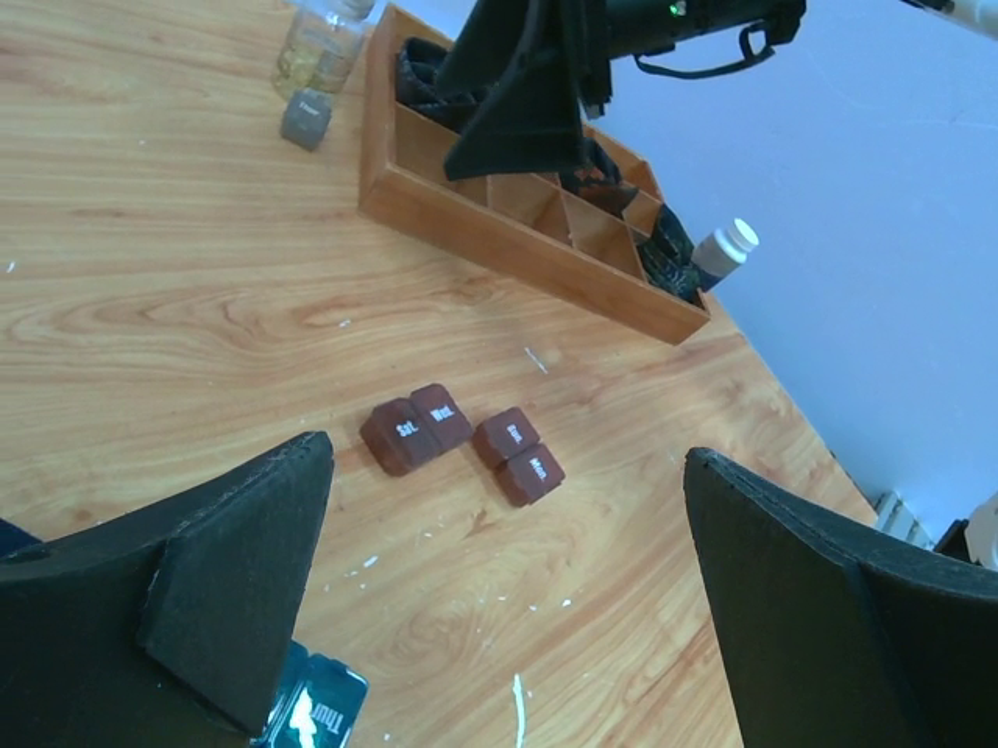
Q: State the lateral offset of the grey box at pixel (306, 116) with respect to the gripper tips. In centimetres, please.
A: 15.5 cm to the left.
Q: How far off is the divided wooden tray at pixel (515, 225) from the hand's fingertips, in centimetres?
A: 35.4 cm.
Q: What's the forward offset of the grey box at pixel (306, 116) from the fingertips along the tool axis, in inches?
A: 13.6 in.
